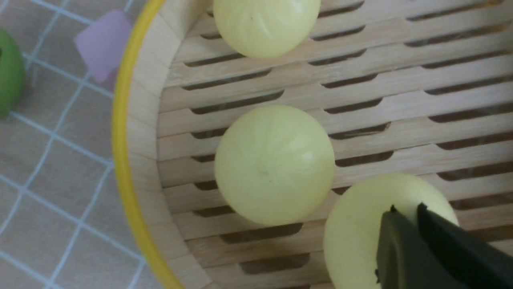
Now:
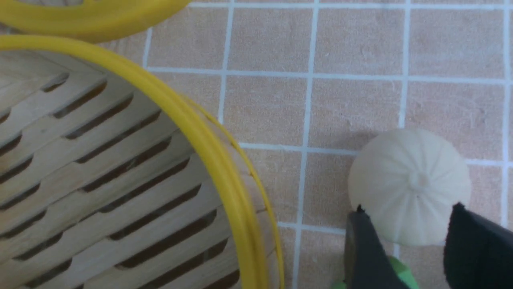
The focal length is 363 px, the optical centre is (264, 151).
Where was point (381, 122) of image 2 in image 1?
out of view
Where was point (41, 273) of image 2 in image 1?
[341, 105]
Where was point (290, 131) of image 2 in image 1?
out of view
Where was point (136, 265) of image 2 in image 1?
[446, 123]
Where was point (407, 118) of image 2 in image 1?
out of view
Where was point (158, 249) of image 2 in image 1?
[470, 115]
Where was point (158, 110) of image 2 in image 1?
out of view
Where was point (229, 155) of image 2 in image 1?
out of view
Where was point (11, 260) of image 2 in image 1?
[312, 86]
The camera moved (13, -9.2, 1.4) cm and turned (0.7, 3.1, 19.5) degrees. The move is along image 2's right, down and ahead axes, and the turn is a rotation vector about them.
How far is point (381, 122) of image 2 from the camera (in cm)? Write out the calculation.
Match in image 1: out of view, so can't triangulate
Depth ≈ 18.4 cm
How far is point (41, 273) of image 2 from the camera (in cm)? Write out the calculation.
Match in image 1: (341, 105)
Lens distortion: small
Without the rotation = (341, 105) rotated by (-0.7, -3.1, -19.5) degrees = (302, 90)
Disparity in x = 302 - 41 = 261 px
Pixels from centre = 302 - 264 = 38 px
Depth = (focal length × move right - pixels from centre × move ahead) / disparity = (363 × 13 - 38 × 1.4) / 261 = (4719 - 53.2) / 261 = 4665.8 / 261 = 17.9 cm
